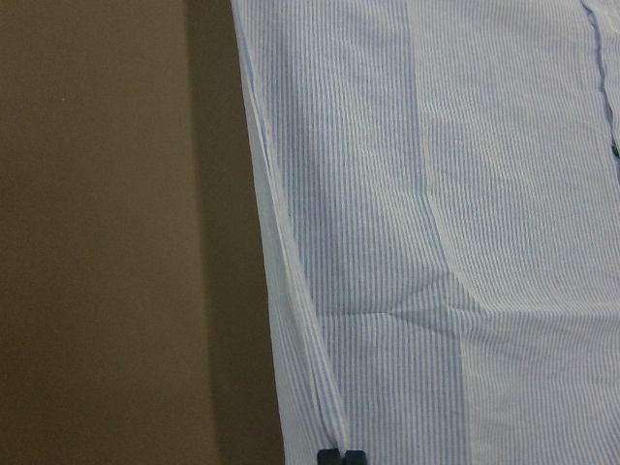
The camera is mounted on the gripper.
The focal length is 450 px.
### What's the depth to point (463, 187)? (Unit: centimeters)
25.9

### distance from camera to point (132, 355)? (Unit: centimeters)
19.9

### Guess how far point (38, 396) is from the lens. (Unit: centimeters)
18.6

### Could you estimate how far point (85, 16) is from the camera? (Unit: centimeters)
23.5

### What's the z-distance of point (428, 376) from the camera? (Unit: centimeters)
22.2

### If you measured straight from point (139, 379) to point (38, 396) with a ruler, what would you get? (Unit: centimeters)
4.0

